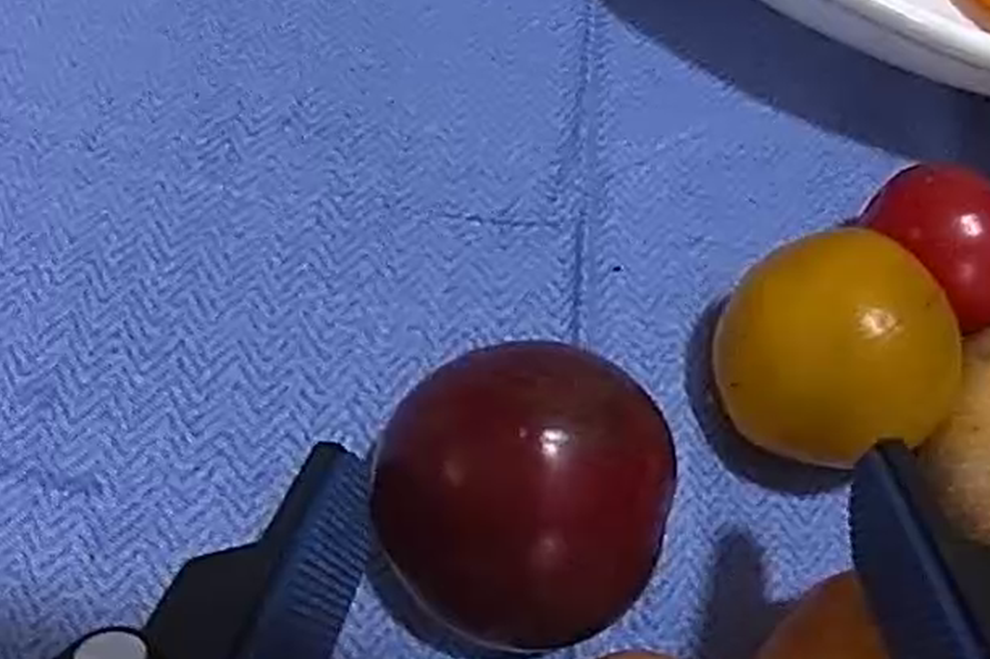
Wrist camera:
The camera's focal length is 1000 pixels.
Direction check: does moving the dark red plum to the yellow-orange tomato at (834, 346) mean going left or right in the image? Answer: right
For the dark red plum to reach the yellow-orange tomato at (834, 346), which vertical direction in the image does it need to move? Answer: up
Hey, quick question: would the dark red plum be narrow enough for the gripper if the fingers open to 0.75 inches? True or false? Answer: false
